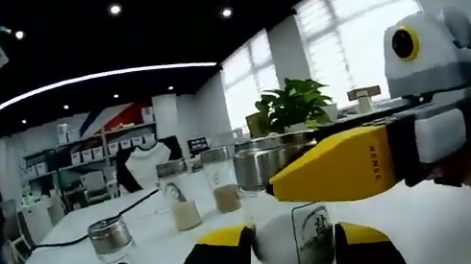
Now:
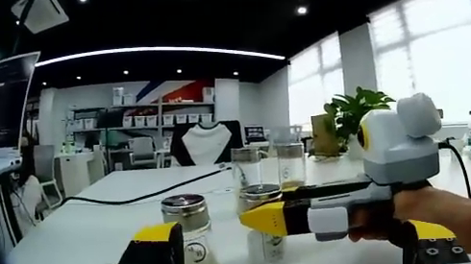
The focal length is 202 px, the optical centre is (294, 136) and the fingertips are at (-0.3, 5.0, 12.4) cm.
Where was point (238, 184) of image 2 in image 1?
[172, 201]
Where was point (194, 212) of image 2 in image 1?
[114, 232]
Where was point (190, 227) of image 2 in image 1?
[116, 246]
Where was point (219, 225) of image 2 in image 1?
[160, 244]
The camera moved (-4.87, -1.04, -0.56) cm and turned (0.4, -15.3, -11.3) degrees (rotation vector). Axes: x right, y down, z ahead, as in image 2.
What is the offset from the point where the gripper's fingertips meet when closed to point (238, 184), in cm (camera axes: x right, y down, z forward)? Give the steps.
In image 1: (172, 201)
Lens distortion: too large to triangulate
Depth by eye ~ 33.5 cm
Right of the camera ~ -9.7 cm
Down from the camera ~ 8.4 cm
Offset = (right, down, depth) - fingertips = (-9.7, 8.4, 33.5) - (-0.3, 5.0, 12.4) = (-9.4, 3.4, 21.1) cm
Is that point where the fingertips would close? no
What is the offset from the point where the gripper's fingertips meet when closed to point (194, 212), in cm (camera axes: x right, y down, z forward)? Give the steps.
In image 1: (114, 232)
Lens distortion: too large to triangulate
Depth by eye ~ 14.4 cm
Right of the camera ~ -8.3 cm
Down from the camera ~ 6.3 cm
Offset = (right, down, depth) - fingertips = (-8.3, 6.3, 14.4) - (-0.3, 5.0, 12.4) = (-8.0, 1.3, 2.0) cm
Is that point where the fingertips would close? no
